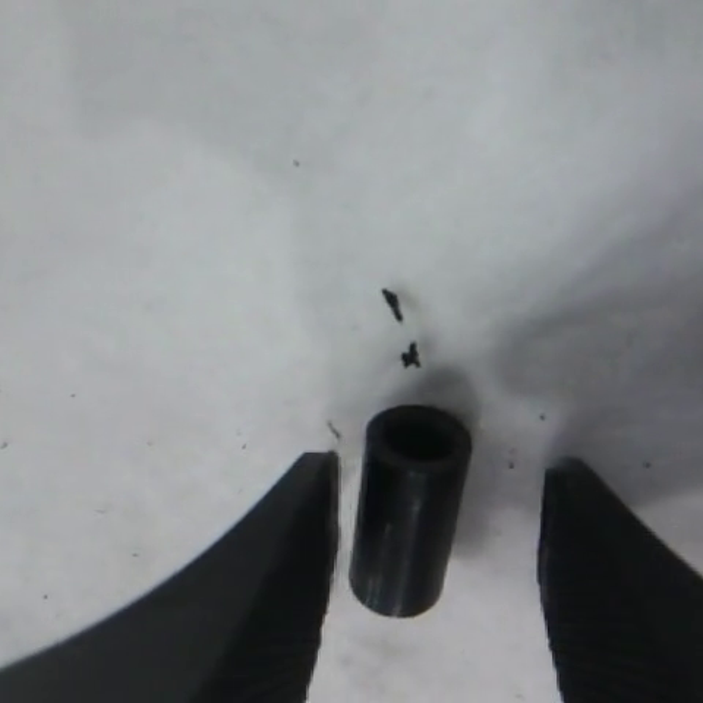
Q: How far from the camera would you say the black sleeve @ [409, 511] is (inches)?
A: The depth is 4.6 in.
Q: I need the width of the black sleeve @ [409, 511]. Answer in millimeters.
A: 17 mm wide.
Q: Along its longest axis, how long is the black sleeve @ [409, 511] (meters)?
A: Looks like 0.038 m.
